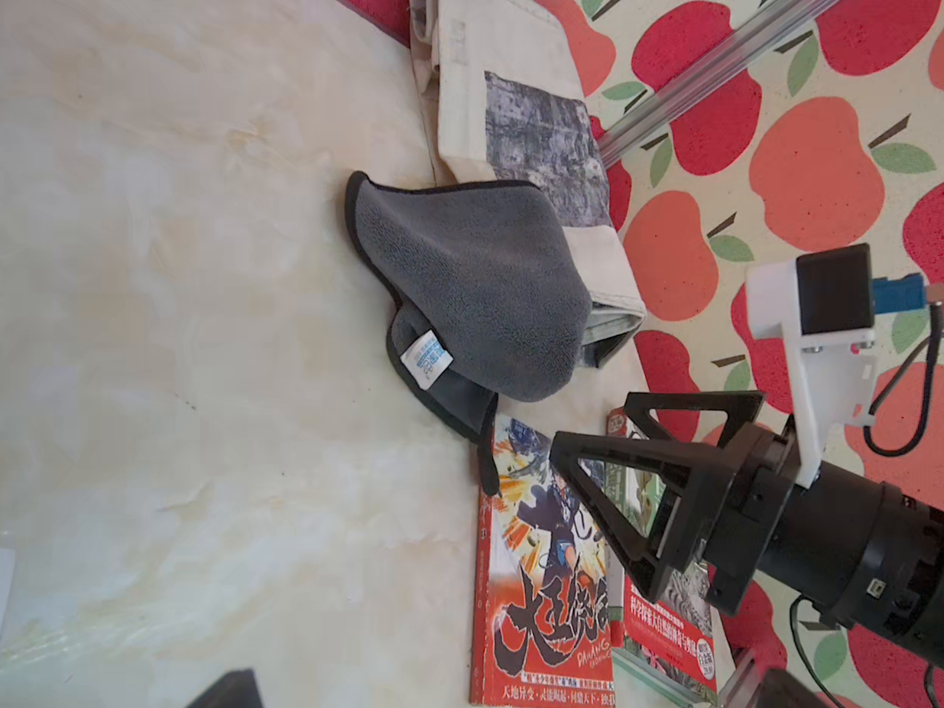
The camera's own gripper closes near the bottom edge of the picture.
Q1. Do you know how far the fingertips are from the red book at column 546, row 633? Round it. Don't use digits.
A1. twelve inches

